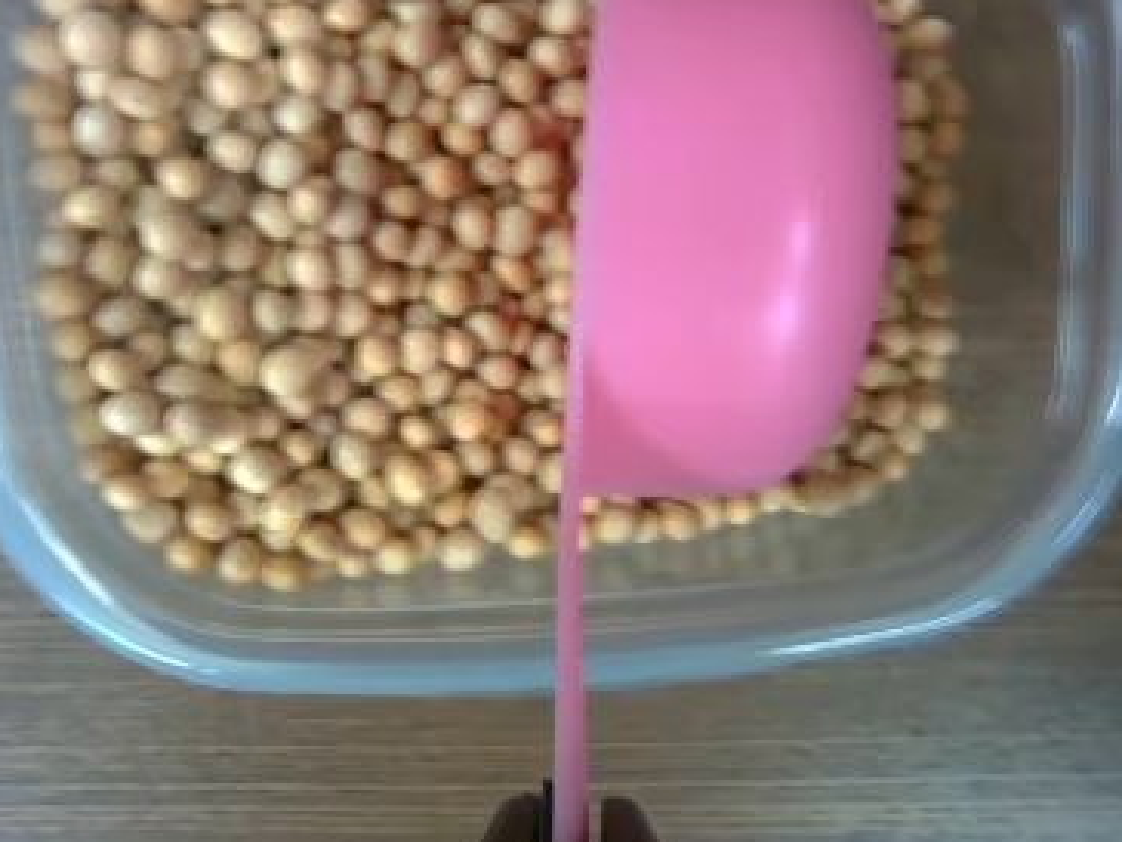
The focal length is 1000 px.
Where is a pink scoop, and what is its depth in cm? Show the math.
Pixel: (744, 106)
Edges: (579, 204), (890, 224)
Size in pixels = sqrt((890 - 579)^2 + (224 - 204)^2) = 312 px
True size ≈ 3.3 cm
Depth = focal length * true size / size in pixels = 1000 * 3.3 / 312 = 10.6 cm
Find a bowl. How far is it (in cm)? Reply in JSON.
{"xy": [784, 590], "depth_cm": 14.6}
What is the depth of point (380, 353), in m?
0.14
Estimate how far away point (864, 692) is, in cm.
22.0
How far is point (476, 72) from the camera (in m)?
0.14
